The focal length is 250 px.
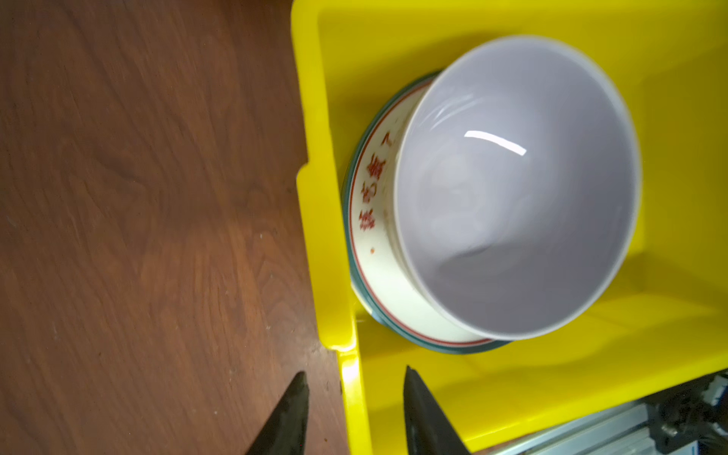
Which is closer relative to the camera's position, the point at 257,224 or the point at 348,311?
the point at 348,311

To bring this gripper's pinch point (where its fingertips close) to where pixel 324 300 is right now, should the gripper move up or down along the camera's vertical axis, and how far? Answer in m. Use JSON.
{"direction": "up", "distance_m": 0.021}

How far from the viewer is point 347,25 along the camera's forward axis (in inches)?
5.15

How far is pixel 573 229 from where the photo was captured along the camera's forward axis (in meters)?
0.17

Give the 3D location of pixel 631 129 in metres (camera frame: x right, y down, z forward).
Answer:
(0.156, -0.057, 0.146)

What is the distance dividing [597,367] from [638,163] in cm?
13.6

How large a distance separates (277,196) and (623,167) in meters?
0.23

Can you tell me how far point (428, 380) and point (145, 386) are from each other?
227mm

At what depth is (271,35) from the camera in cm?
20.4

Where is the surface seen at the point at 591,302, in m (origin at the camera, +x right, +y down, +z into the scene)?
(0.135, 0.035, 0.148)

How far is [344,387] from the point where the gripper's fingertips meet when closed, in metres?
0.05

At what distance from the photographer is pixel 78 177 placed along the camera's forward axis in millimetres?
189

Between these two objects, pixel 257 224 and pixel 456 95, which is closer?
pixel 456 95

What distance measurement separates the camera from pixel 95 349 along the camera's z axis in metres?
0.20

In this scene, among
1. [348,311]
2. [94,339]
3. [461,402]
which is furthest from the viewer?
[94,339]

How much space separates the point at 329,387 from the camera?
235 millimetres

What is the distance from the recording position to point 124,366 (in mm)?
205

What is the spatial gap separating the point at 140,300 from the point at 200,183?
9.9 cm

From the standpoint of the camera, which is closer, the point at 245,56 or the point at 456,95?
the point at 456,95

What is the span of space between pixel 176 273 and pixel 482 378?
247 millimetres

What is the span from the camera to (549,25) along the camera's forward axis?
0.506 feet

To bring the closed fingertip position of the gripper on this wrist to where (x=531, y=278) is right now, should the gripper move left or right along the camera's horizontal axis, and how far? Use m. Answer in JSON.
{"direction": "right", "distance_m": 0.116}

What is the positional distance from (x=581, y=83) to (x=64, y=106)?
34.0 centimetres

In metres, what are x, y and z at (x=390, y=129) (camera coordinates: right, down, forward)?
(0.022, -0.069, 0.175)

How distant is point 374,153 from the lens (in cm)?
17.7

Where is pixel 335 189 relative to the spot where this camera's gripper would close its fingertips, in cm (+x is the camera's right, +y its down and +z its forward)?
(-1.0, -7.3, 3.3)

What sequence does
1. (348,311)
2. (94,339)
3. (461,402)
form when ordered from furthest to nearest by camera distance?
1. (94,339)
2. (461,402)
3. (348,311)
